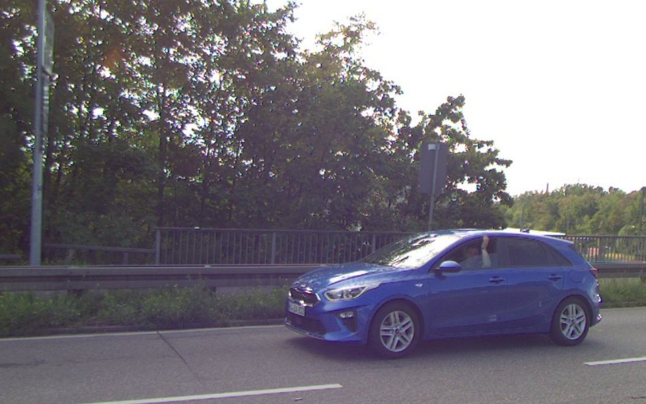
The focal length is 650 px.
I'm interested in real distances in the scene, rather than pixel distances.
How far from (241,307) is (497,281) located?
3.81 m

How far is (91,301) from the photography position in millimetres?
9187

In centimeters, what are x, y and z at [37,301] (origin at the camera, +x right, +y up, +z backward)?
(-383, -128, -870)

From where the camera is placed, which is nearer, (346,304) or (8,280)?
(346,304)

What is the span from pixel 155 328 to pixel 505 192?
1547 centimetres

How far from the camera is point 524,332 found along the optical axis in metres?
8.81

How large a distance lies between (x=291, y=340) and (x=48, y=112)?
24.5ft

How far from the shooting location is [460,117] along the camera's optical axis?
20283mm

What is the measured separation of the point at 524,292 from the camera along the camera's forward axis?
8089 millimetres

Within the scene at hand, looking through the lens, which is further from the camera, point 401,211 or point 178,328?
point 401,211

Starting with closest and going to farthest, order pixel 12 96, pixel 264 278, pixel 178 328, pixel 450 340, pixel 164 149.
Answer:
pixel 450 340 → pixel 178 328 → pixel 264 278 → pixel 12 96 → pixel 164 149

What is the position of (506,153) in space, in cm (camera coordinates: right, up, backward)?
(524, 131, -1868)

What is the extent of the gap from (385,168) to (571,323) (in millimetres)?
7176

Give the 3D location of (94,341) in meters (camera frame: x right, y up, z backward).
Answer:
(-2.74, -1.61, -7.74)

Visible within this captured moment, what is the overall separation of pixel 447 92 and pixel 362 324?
13.7 m

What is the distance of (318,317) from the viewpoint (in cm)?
788

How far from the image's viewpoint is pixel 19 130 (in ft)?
41.8

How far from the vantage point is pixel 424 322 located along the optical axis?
752 cm

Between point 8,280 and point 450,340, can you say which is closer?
point 450,340

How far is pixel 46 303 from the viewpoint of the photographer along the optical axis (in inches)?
341

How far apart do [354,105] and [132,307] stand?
8713 mm

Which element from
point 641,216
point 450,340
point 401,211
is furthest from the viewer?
point 641,216

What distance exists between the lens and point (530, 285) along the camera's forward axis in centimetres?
810
